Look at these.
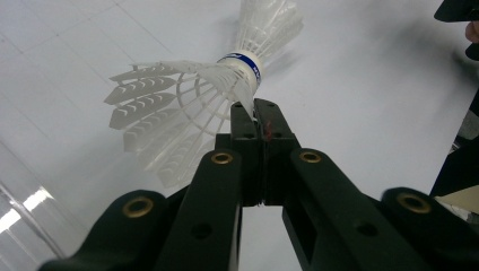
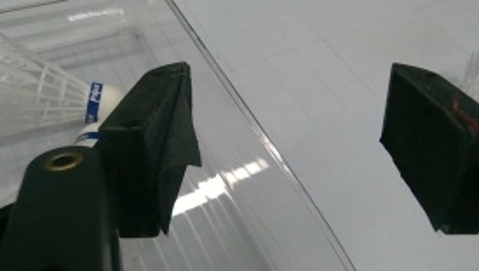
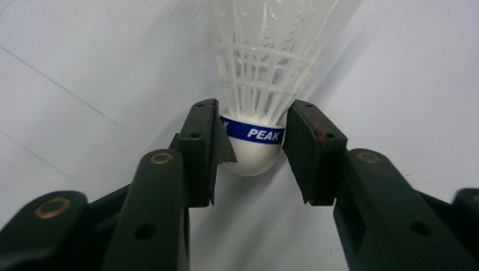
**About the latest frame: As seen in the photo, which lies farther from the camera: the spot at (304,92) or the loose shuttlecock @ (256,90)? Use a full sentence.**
Of the spot at (304,92) and the loose shuttlecock @ (256,90), the more remote from the camera is the spot at (304,92).

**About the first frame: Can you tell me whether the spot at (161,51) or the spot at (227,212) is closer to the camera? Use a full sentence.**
Depth-wise, of the spot at (161,51) and the spot at (227,212), the nearer is the spot at (227,212).

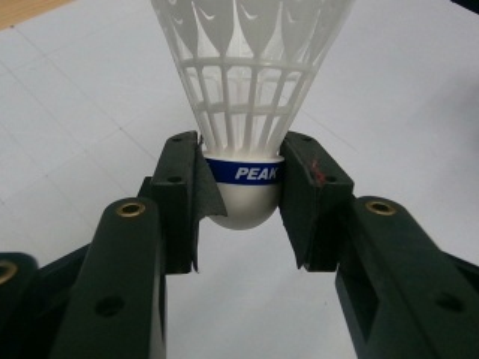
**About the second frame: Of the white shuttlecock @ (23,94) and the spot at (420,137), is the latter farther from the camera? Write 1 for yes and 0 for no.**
0

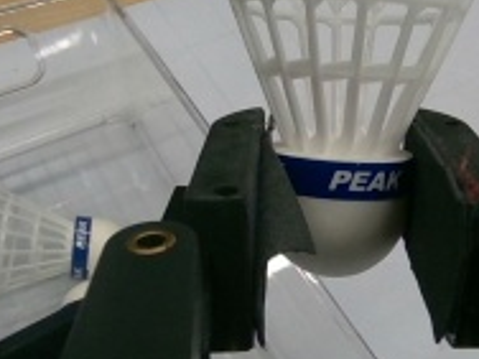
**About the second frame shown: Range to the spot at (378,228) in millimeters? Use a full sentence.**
Measured from the camera, the spot at (378,228) is 228 mm away.

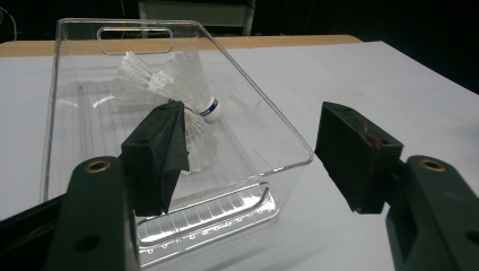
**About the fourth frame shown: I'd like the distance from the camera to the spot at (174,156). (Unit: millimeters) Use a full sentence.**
From the look of it, the spot at (174,156) is 94 mm from the camera.

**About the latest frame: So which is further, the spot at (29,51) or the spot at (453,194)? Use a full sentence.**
Of the spot at (29,51) and the spot at (453,194), the one farther from the camera is the spot at (29,51).

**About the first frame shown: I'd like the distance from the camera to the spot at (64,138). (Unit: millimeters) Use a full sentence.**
Measured from the camera, the spot at (64,138) is 179 mm away.

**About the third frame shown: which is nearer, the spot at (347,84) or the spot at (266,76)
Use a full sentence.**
Between the spot at (347,84) and the spot at (266,76), the one that comes first in depth is the spot at (266,76).

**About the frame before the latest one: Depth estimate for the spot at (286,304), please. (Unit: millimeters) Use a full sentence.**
From where the picture was taken, the spot at (286,304) is about 240 mm away.

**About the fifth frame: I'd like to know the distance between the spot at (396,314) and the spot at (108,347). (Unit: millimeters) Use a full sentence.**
From the spot at (396,314) to the spot at (108,347) it is 200 mm.

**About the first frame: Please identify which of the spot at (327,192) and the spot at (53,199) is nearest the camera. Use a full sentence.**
In the depth comparison of the spot at (327,192) and the spot at (53,199), the closer one is the spot at (327,192).

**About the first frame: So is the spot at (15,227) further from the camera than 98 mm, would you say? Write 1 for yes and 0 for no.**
1

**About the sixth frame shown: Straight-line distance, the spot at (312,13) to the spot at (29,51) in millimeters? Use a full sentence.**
The vector from the spot at (312,13) to the spot at (29,51) has a length of 1411 mm.

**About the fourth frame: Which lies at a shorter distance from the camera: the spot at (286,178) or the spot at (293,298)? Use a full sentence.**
Between the spot at (286,178) and the spot at (293,298), the one more in the foreground is the spot at (286,178).

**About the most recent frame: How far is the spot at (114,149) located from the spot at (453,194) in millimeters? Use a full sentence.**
The straight-line distance between the spot at (114,149) and the spot at (453,194) is 252 mm.

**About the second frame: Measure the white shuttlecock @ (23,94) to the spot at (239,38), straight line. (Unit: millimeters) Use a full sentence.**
From the white shuttlecock @ (23,94) to the spot at (239,38) it is 164 mm.

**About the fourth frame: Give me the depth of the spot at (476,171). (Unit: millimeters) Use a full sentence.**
Looking through the camera, the spot at (476,171) is about 264 mm away.

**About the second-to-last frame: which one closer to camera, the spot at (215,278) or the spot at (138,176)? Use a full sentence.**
Between the spot at (215,278) and the spot at (138,176), the one more in the foreground is the spot at (215,278).

